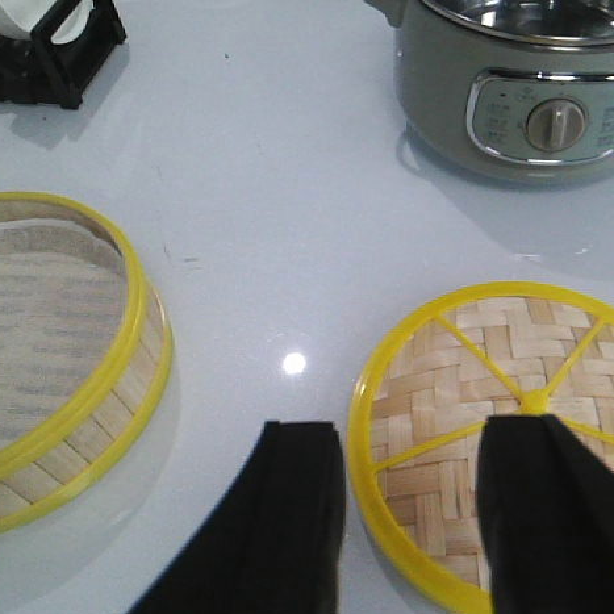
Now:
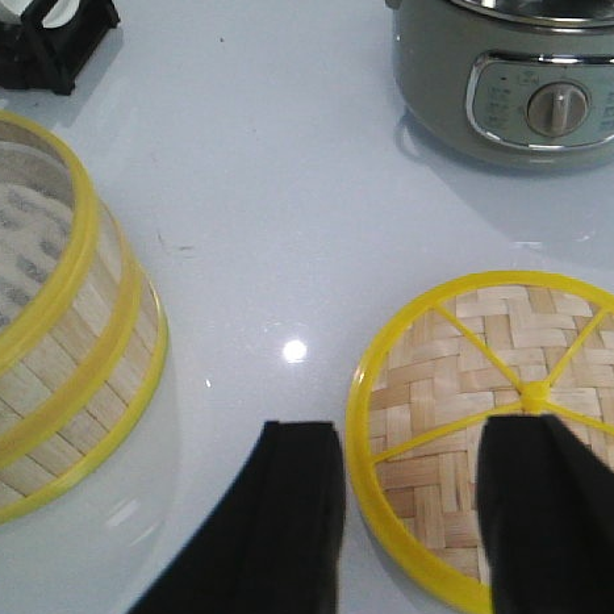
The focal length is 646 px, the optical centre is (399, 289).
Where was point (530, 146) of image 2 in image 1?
[529, 161]
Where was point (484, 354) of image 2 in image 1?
[484, 364]
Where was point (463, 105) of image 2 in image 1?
[463, 121]
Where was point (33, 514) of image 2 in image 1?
[39, 521]
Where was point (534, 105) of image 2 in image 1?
[533, 121]
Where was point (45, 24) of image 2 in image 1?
[54, 40]
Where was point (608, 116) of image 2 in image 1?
[605, 131]
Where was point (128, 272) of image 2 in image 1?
[135, 283]
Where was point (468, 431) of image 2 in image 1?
[468, 440]
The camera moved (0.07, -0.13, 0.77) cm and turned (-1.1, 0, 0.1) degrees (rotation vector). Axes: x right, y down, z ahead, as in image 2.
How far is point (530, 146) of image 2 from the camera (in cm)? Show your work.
Match in image 1: (529, 161)
Lens distortion: small
Corrected for the turn = (529, 161) rotated by (1.1, 0, -0.1) degrees = (529, 148)
Shift in y = 148 - 146 = 2 px, too small to triangulate
Depth ~ 47.0 cm
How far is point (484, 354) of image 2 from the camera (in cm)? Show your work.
Match in image 1: (484, 364)
Lens distortion: small
Corrected for the turn = (484, 364) rotated by (1.1, 0, -0.1) degrees = (484, 351)
Shift in y = 351 - 354 = -3 px, too small to triangulate
Depth ~ 39.5 cm
